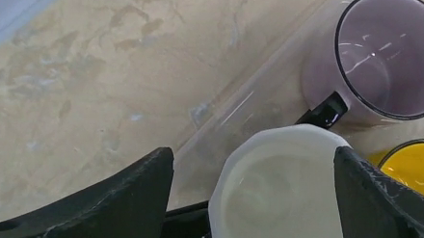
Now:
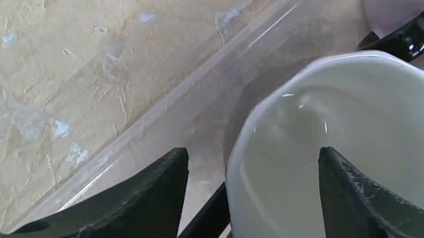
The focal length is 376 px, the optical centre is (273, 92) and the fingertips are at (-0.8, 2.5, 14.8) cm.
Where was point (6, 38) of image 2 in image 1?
[30, 144]
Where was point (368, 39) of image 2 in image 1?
[304, 116]
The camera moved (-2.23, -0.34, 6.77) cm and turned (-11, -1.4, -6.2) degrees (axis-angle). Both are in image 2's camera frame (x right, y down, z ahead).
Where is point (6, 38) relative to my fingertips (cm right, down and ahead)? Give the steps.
Same point in image 1: (30, 144)
Lens distortion: small
Corrected for the turn = (30, 144) rotated by (11, 1.4, 6.2) degrees = (43, 46)
Disparity in x = 43 − 6 = 37 px
Pixels from centre = 43 − 273 = -230 px
Depth = (focal length × move right − pixels from centre × move ahead) ÷ disparity = (376 × (-2.23) − (-230) × 6.77) ÷ 37 = (-838.48 − (-1557.1)) ÷ 37 = 718.62 ÷ 37 = 19.4 cm
Right of the camera ≈ -14.0 cm
Down from the camera ≈ -2.9 cm
From the fingertips = (right, down, depth) − fingertips = (-14.0, -2.9, 19.4) − (-0.8, 2.5, 14.8) = (-13.2, -5.4, 4.6) cm
Would closing now pinch that exact spot? no
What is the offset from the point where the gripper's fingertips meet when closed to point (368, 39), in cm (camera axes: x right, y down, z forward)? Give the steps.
Same point in image 1: (304, 116)
Lens distortion: small
Corrected for the turn = (304, 116) rotated by (11, 1.4, 6.2) degrees = (315, 47)
Disparity in x = 315 − 368 = -53 px
Pixels from centre = 315 − 273 = 42 px
Depth = (focal length × move right − pixels from centre × move ahead) ÷ disparity = (376 × (-2.23) − 42 × 6.77) ÷ (-53) = (-838.48 − 284.34) ÷ (-53) = -1122.82 ÷ (-53) = 21.2 cm
Right of the camera = (x − centre x) × depth ÷ focal length = (368 − 273) × 21.2 ÷ 376 = 5.4 cm
Down from the camera = (y − centre y) × depth ÷ focal length = (39 − 92) × 21.2 ÷ 376 = -3.0 cm
From the fingertips = (right, down, depth) − fingertips = (5.4, -3.0, 21.2) − (-0.8, 2.5, 14.8) = (6.2, -5.5, 6.4) cm
Would closing now pinch that exact spot? no
